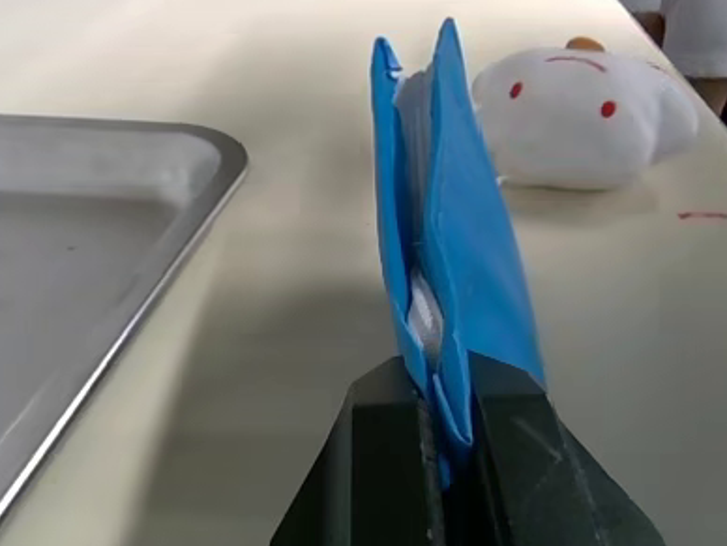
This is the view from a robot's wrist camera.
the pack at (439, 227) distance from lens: 0.091 metres
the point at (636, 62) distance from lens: 0.288 metres
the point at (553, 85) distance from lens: 0.282 metres
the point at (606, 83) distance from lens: 0.278 metres
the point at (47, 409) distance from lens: 0.184 metres
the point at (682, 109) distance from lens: 0.286 metres
